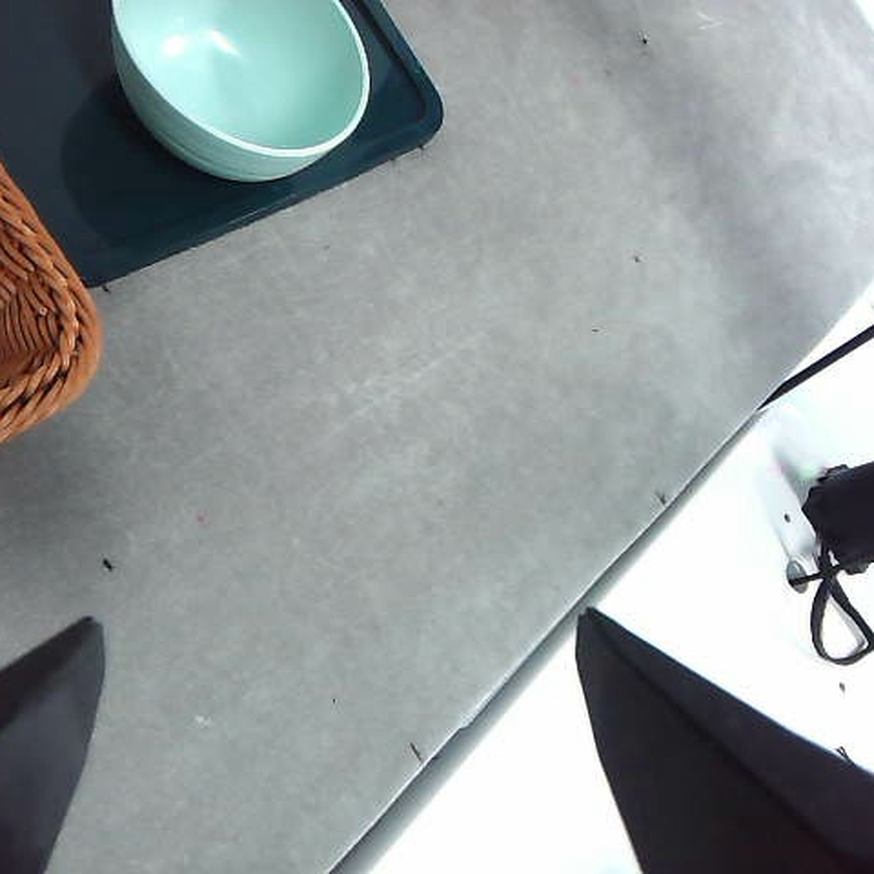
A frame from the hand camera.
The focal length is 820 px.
* **fingertip-to-dark tray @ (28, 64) distance:** 0.357 m
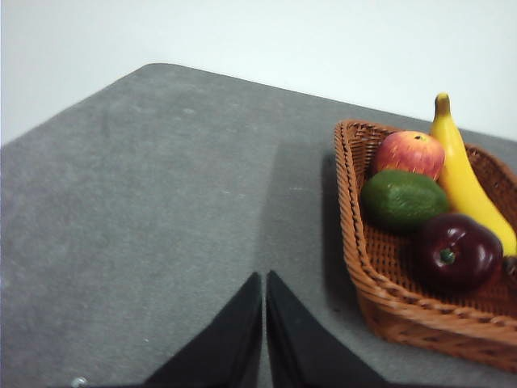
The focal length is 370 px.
* **fingertip-to-banana distance:** 0.304 m
